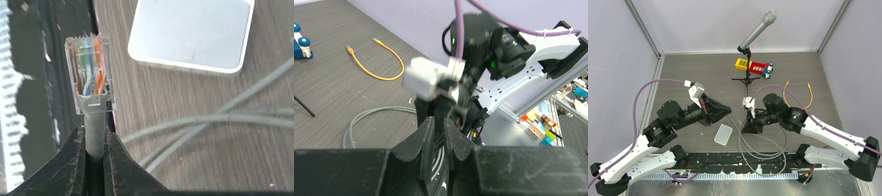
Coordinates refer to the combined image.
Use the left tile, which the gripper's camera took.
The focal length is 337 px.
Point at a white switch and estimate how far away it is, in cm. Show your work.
Location: (191, 29)
Edges: (131, 25), (248, 35)
Size in the image = √((248 − 131)² + (35 − 25)²) = 117 px
Real size ≈ 10.4 cm
Distance from the camera = focal length × real size ÷ size in the image = 337 × 10.4 ÷ 117 = 30.0 cm
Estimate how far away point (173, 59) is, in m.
0.30
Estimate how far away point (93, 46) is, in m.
0.09
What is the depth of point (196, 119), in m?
0.31
